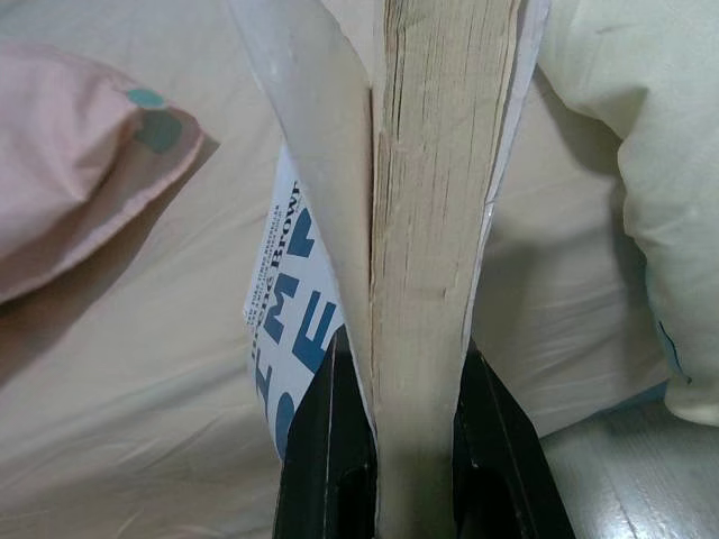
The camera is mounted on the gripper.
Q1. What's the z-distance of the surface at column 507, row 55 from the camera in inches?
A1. 2.7in.

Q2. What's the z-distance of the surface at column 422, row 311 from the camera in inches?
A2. 2.7in.

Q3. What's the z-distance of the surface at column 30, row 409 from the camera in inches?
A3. 11.7in.

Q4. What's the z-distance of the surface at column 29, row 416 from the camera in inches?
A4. 11.7in.

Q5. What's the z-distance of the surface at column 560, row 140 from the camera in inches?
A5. 9.9in.

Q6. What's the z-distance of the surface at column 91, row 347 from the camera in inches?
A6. 11.9in.

